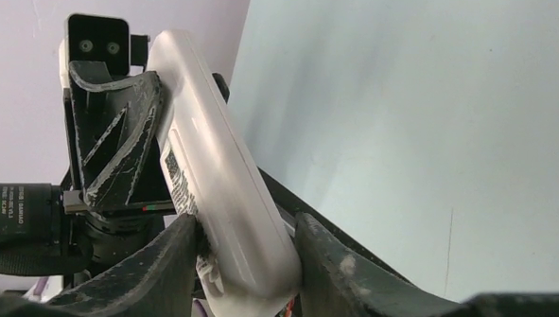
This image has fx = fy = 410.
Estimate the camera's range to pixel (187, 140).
approximately 15.4 cm
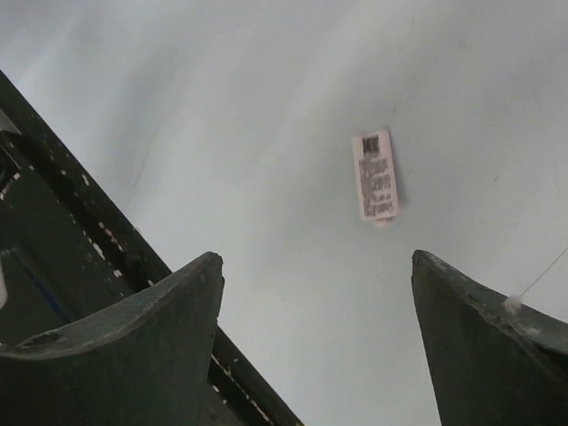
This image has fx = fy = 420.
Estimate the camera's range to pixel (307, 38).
approximately 28.6 cm
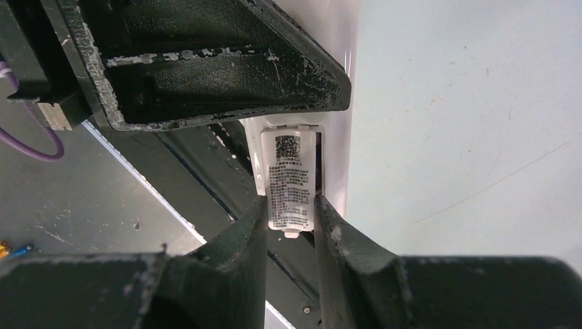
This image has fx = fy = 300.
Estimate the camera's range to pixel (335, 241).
approximately 8.6 cm
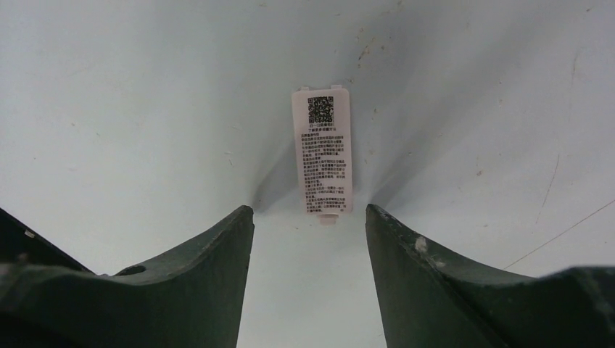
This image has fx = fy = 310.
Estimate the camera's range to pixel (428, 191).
approximately 14.5 cm
